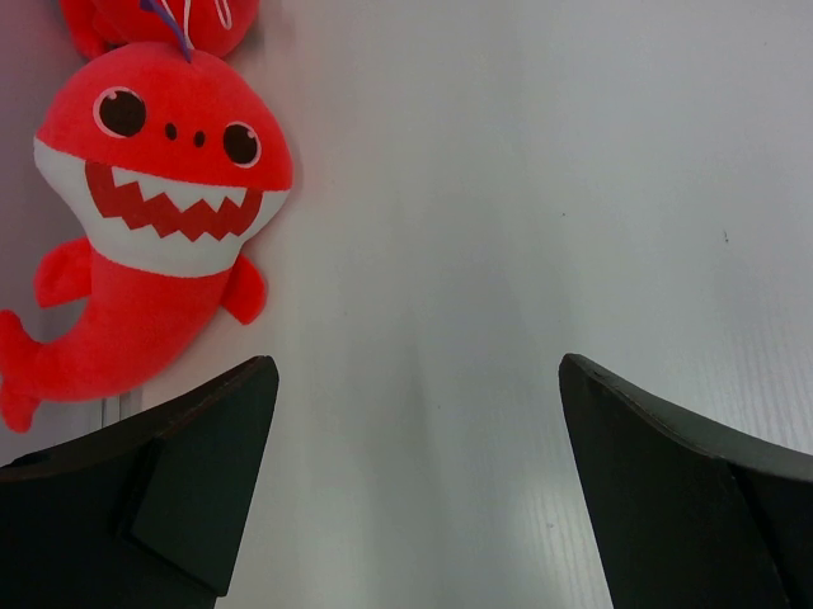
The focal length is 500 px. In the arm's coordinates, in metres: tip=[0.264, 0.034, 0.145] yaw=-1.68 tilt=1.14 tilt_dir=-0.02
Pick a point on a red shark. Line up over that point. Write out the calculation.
Red shark: at (153, 216)
Where the gripper would land: (461, 400)
Gap right in the picture ≈ -0.139 m
Gap up in the picture ≈ 0.082 m
Picture right, in the arm's axes = (cos(yaw), sin(yaw)) = (cos(-1.68), sin(-1.68)) = (-0.109, -0.994)
Picture up, in the arm's axes = (-sin(yaw), cos(yaw)) = (0.994, -0.109)
Move = gap right × picture right + gap up × picture up = -0.139 × (-0.109, -0.994) + 0.082 × (0.994, -0.109) = (0.097, 0.129) m
Goal = tip + move = (0.264, 0.034) + (0.097, 0.129) = (0.361, 0.163) m
Length of the move = √(0.097² + 0.129²) = 0.161 m
Lined up to begin with (within 0.02 m)? 0.161 ≥ 0.02, so no
